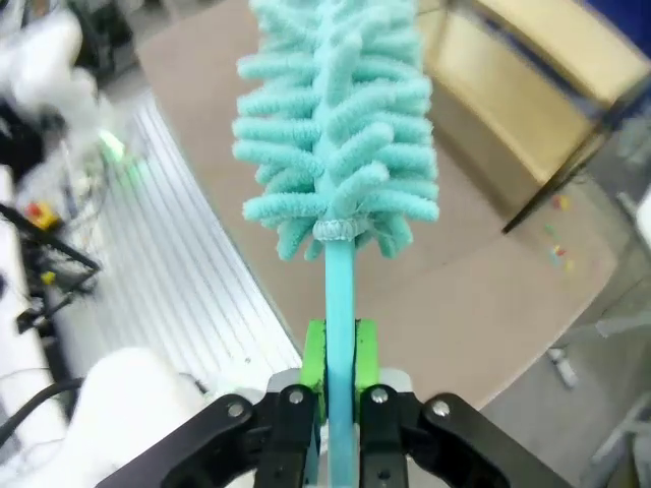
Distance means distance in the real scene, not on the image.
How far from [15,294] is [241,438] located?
0.89m

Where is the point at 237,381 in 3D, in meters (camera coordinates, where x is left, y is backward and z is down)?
(0.170, -0.662, 0.251)

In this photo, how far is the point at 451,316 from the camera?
1.830ft

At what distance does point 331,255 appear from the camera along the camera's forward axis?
115 mm

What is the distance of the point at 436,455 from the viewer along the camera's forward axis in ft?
0.28

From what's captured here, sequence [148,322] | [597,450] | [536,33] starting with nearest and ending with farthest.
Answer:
[536,33] → [148,322] → [597,450]

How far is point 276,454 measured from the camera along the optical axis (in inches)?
3.07

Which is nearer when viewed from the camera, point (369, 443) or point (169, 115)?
point (369, 443)

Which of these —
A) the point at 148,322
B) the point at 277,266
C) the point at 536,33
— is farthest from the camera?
the point at 148,322

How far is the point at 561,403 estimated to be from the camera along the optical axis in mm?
1190

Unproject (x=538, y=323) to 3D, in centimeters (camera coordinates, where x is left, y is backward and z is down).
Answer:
(-36.0, -54.4, 12.4)

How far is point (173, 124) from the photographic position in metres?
0.71

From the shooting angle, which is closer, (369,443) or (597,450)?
(369,443)

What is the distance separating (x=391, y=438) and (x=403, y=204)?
2.63 inches

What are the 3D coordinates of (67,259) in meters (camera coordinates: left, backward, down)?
(0.649, -0.765, 0.023)

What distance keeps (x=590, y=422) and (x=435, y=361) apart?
1262 millimetres

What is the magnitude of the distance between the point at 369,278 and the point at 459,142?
0.33 m

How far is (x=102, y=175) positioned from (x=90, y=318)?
1.227ft

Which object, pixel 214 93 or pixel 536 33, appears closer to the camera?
pixel 536 33

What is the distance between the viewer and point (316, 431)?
0.09 meters

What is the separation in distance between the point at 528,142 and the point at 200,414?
54.9 cm

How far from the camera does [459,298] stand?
1.858 ft

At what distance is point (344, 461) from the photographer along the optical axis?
119 mm
